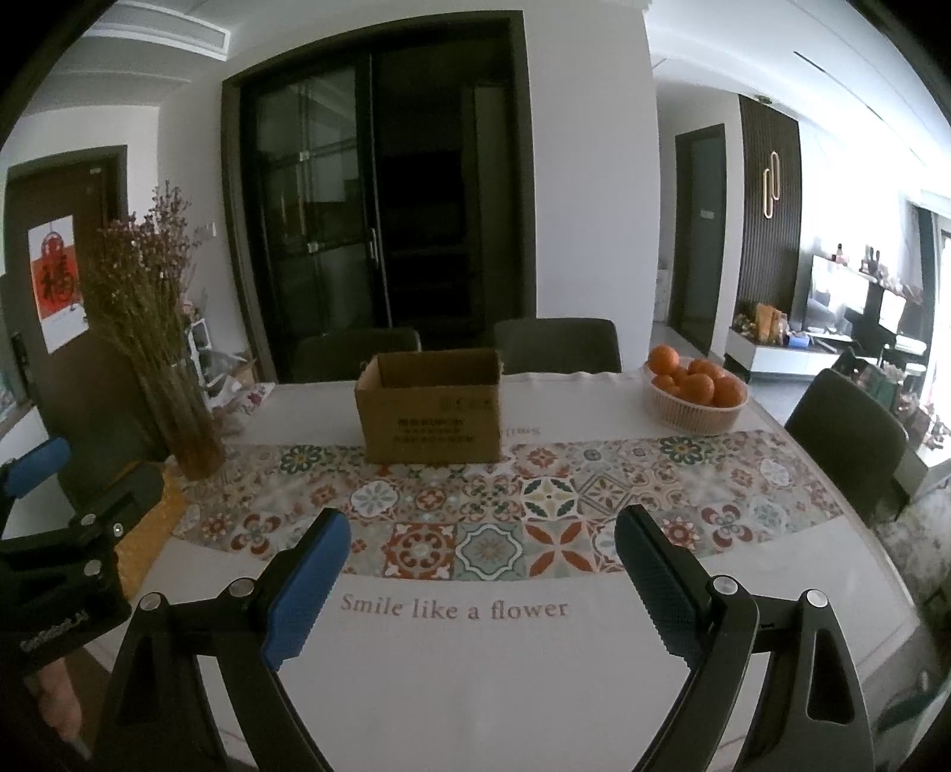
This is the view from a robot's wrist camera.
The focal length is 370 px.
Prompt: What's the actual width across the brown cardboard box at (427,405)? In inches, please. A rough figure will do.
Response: 9 inches

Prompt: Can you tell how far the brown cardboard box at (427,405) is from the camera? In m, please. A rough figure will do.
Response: 0.56 metres

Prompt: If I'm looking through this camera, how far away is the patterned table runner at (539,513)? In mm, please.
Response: 512 millimetres

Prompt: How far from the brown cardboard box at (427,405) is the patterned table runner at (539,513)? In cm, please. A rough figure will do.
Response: 23 centimetres

